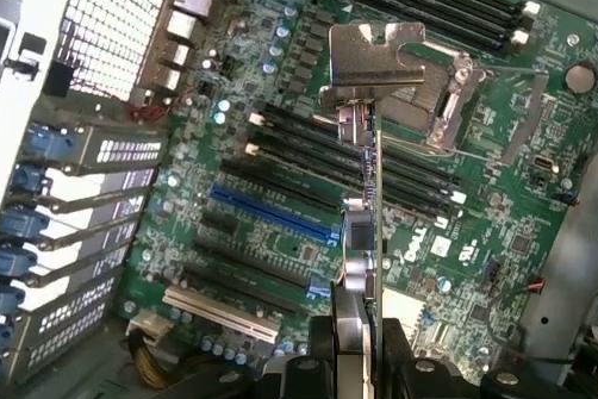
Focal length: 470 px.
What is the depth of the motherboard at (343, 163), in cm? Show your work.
True span ~ 28.6 cm
Opposite edges: (177, 103), (554, 240)
Apparent span = sqrt((554 - 177)**2 + (240 - 103)**2) = 401 px
Depth = focal length * true span / apparent span = 470 * 28.6 / 401 = 33.5 cm
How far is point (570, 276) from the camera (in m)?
0.35
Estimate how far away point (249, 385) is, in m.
0.10
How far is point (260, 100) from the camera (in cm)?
31.9
